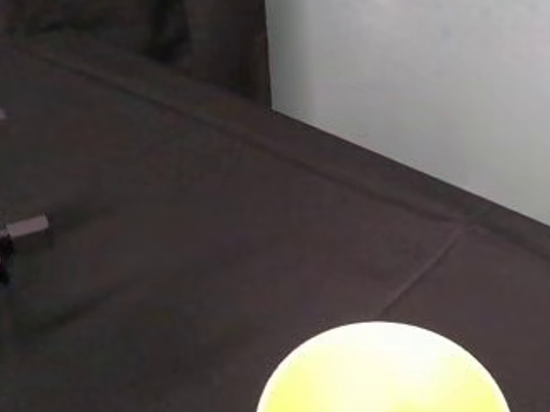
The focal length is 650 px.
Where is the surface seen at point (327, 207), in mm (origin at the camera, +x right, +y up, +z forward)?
(40, -2, 498)

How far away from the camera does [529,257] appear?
433 mm

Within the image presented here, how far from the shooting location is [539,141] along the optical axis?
0.740 m

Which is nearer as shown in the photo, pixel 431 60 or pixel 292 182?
pixel 292 182

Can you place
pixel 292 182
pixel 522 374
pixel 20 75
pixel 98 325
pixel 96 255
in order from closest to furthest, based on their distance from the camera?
pixel 522 374
pixel 98 325
pixel 96 255
pixel 292 182
pixel 20 75

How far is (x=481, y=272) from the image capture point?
426 mm

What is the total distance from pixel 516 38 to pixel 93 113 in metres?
0.447

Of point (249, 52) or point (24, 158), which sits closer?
point (24, 158)

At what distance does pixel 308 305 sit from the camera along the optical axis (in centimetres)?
41.6

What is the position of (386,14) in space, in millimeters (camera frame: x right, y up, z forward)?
(140, 237, 827)

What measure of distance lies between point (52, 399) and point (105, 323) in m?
0.061

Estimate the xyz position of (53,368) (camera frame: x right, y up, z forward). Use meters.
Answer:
(-0.131, -0.097, 0.392)

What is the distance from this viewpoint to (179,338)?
403 mm

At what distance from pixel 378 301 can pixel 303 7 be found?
0.615m

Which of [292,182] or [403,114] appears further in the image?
[403,114]

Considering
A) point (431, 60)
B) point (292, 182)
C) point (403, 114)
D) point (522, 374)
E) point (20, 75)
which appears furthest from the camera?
point (403, 114)

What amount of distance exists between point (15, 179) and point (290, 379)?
0.462m

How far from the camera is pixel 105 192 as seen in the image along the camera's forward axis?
1.764ft

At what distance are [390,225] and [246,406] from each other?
18.2cm

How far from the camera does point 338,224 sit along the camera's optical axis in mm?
481

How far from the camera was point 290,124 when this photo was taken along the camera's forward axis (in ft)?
1.980

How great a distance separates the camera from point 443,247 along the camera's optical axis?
450 millimetres
